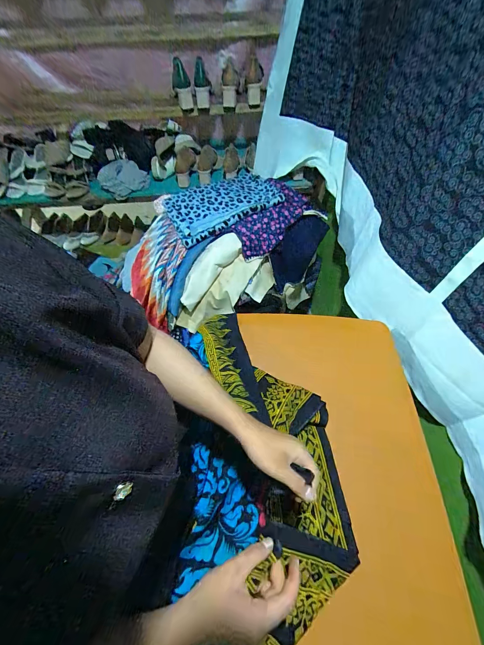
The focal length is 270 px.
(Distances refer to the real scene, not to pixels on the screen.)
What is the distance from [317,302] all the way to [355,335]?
2.624 feet

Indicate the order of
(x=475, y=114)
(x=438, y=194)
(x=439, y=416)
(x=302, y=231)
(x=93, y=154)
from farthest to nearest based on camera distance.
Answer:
(x=93, y=154)
(x=302, y=231)
(x=439, y=416)
(x=438, y=194)
(x=475, y=114)

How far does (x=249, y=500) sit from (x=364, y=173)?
3.074 feet

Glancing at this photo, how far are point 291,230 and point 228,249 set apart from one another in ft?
0.724

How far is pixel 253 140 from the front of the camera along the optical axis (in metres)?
1.141

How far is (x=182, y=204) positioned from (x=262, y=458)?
2.762ft

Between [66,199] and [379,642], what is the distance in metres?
1.597

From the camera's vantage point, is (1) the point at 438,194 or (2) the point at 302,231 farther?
(2) the point at 302,231

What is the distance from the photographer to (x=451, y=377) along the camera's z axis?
59.0 cm

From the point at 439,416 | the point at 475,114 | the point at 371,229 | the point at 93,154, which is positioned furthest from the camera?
the point at 93,154

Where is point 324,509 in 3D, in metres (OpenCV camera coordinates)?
(0.150, 0.340, 0.483)

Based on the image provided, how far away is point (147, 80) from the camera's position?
985mm

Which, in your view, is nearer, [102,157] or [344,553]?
[344,553]

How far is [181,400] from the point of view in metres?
0.376

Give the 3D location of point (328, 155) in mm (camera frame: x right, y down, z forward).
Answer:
(344, -662, 1056)

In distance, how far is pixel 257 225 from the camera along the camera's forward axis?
2.821 feet

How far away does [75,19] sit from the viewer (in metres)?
0.746

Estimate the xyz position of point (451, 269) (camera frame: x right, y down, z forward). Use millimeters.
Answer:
(397, -101, 504)

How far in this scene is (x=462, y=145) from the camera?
0.424m

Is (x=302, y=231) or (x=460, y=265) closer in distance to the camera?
(x=460, y=265)

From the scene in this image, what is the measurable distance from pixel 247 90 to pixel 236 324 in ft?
3.093

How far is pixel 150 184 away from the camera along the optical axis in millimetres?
1099

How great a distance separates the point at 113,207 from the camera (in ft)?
4.941
